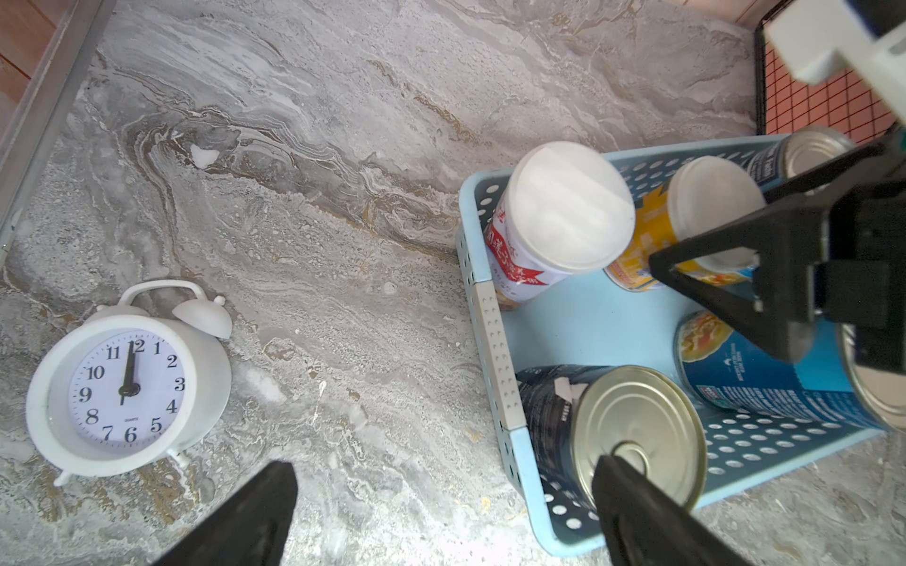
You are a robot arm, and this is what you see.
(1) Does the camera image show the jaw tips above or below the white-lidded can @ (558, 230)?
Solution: below
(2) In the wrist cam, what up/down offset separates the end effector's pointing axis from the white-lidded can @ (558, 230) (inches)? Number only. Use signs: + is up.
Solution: +1.6
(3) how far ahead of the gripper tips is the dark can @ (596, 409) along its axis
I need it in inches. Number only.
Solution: 2.0
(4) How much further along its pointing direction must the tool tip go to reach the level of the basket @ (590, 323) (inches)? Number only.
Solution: 6.8
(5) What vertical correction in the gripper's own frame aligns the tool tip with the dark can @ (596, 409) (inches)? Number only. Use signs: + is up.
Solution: -1.2
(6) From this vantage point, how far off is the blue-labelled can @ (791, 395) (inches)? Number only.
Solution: 8.1
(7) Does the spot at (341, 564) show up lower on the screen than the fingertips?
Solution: yes
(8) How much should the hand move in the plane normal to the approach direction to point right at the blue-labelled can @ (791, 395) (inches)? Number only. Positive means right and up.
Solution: [+8.8, -2.5]
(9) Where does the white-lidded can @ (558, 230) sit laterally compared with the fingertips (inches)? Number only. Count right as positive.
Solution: +2.1
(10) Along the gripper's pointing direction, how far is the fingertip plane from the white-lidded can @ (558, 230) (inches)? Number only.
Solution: 3.4
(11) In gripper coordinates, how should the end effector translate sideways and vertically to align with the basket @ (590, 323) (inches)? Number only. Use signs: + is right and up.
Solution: [+4.9, -2.5]
